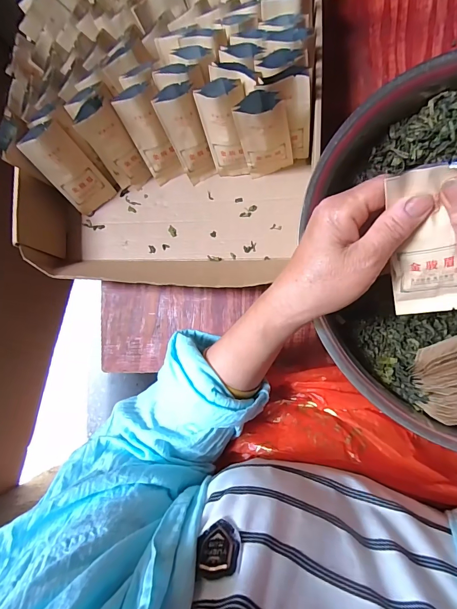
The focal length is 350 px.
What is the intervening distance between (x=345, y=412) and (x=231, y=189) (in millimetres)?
283

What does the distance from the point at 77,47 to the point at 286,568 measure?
50.0 centimetres

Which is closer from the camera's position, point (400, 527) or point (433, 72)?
point (400, 527)

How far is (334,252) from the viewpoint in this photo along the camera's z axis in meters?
0.23

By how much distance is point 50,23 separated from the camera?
1.249 ft

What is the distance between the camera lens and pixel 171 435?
0.970ft

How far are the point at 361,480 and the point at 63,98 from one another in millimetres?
462

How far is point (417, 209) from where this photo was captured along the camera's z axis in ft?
0.75

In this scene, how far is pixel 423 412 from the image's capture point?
291mm

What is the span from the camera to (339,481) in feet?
0.88

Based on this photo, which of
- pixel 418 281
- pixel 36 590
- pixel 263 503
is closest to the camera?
pixel 36 590

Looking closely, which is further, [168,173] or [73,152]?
[168,173]

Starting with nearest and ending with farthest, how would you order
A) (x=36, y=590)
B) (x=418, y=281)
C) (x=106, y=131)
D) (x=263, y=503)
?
(x=36, y=590) < (x=263, y=503) < (x=418, y=281) < (x=106, y=131)

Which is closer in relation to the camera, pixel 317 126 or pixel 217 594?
pixel 217 594

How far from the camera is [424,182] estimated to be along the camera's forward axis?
0.724 ft

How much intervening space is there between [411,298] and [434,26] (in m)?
0.36

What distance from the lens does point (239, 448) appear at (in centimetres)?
33.5

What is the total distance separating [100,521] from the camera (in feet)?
0.72

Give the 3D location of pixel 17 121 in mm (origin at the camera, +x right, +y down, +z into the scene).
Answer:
(-216, -187, 355)

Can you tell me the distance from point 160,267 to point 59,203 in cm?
16.1

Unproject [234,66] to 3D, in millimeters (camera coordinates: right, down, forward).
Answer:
(6, -224, 326)

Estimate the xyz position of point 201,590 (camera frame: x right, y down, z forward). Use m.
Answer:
(-0.015, 0.154, 0.186)

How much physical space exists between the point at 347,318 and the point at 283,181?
180 mm
